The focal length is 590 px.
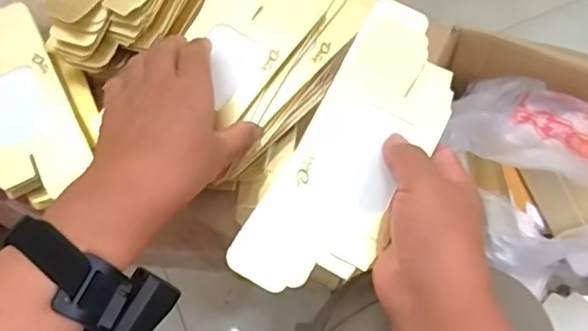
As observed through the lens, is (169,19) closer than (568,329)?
Yes

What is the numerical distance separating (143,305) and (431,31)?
43.0 centimetres

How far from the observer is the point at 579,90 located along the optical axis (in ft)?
2.12

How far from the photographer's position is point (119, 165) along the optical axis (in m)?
0.38

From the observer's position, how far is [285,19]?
50.4 cm

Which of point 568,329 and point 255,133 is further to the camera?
point 568,329

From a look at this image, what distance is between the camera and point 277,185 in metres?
0.39

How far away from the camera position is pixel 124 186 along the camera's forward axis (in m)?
0.36

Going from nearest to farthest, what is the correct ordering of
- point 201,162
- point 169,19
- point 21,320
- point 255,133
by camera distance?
point 21,320
point 201,162
point 255,133
point 169,19

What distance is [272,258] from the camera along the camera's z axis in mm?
373

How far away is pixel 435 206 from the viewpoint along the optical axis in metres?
0.32

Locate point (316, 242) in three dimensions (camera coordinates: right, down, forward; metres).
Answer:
(0.014, 0.050, 0.376)

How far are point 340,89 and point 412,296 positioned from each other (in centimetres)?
16.4

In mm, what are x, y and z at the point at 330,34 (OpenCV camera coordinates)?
(32, -113, 511)

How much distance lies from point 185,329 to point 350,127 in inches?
19.81

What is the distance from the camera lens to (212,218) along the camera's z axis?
20.77 inches

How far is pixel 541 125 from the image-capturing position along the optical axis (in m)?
0.58

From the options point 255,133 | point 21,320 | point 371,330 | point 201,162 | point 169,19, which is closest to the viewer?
point 21,320

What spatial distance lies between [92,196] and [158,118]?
69mm

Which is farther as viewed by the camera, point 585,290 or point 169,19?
point 585,290

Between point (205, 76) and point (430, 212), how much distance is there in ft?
0.66

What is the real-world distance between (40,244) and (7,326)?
0.05 meters

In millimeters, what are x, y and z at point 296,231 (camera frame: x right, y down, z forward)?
(2, 43, 378)
